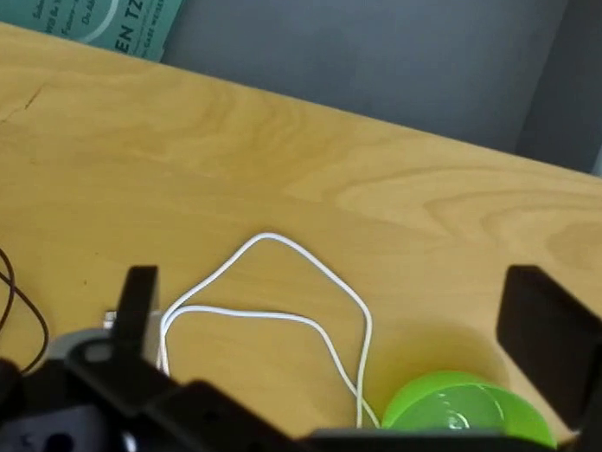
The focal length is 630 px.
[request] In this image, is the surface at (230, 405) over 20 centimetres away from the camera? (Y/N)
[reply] N
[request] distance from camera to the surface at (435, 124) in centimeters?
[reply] 67.5 centimetres
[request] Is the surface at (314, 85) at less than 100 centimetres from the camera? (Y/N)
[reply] Y
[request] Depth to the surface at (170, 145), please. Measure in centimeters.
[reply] 44.1 centimetres
